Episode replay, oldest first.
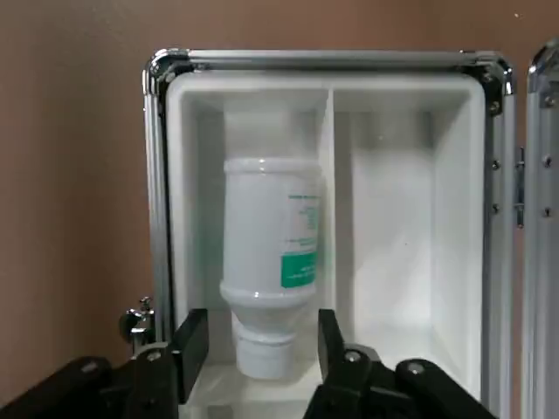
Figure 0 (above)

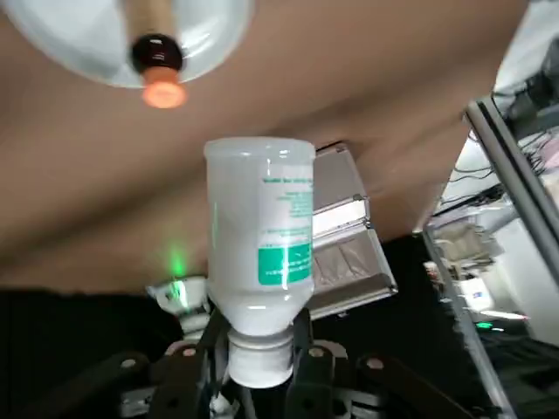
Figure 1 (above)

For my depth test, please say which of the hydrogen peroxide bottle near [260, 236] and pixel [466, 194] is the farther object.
In terms of distance to the camera, between the hydrogen peroxide bottle near [260, 236] and pixel [466, 194] the larger belongs to pixel [466, 194].
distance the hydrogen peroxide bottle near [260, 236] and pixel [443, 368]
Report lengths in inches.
As the crow flies, the hydrogen peroxide bottle near [260, 236] to pixel [443, 368] is 68.4 in.
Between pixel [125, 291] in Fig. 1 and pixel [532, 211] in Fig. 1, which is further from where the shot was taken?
Of pixel [532, 211] in Fig. 1 and pixel [125, 291] in Fig. 1, the one farther from the camera is pixel [125, 291] in Fig. 1.
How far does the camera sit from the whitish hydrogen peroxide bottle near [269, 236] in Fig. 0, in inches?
The whitish hydrogen peroxide bottle near [269, 236] in Fig. 0 has a depth from the camera of 5.5 in.
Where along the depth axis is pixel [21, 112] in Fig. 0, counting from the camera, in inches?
The z-distance from the camera to pixel [21, 112] in Fig. 0 is 9.6 in.
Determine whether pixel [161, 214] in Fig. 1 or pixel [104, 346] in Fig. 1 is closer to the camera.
Of the two, pixel [161, 214] in Fig. 1 and pixel [104, 346] in Fig. 1, the one nearest the camera is pixel [161, 214] in Fig. 1.
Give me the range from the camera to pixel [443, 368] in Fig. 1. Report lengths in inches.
The camera sees pixel [443, 368] in Fig. 1 at a depth of 60.1 in.
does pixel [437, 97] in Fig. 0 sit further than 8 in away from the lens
No.
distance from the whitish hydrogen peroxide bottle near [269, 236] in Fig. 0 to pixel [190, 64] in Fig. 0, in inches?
Taking depth into account, the whitish hydrogen peroxide bottle near [269, 236] in Fig. 0 and pixel [190, 64] in Fig. 0 are 3.1 in apart.
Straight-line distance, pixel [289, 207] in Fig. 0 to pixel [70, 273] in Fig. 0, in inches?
The estimated distance from pixel [70, 273] in Fig. 0 to pixel [289, 207] in Fig. 0 is 8.0 in.
